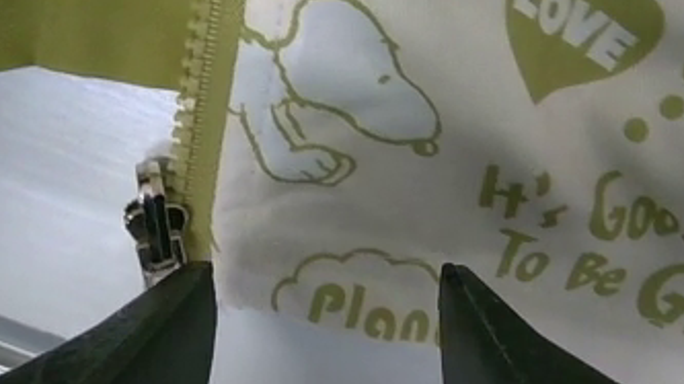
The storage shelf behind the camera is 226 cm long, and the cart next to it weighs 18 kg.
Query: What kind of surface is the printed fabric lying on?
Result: A smooth, pale surface
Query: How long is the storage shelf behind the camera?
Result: 226 cm
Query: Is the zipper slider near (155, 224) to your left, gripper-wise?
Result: Yep
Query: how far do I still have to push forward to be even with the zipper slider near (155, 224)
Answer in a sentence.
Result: The fingertips would draw even with the zipper slider near (155, 224) after a forward move of 13 mm.
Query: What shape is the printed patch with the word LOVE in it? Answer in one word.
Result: Heart
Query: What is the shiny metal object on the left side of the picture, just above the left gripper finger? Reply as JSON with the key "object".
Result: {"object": "zipper slider"}
